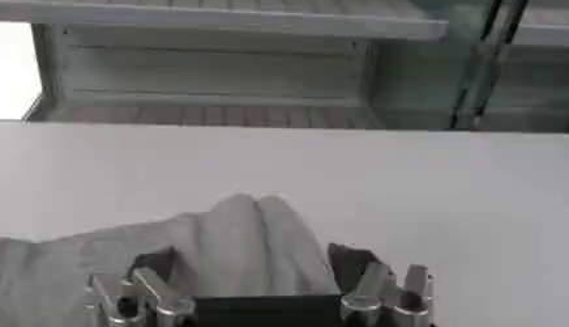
What's the distance from my viewpoint to the point at 369,246? Answer in mm.
=> 247 millimetres
Tell which is farther away: the point at 406,183 or the point at 174,26.
=> the point at 174,26
Can you tell me whether the point at 550,106 or the point at 128,232 is closer to the camera?
=> the point at 128,232
how about the point at 78,182, is it farther than 150 millimetres from the camera
=> yes
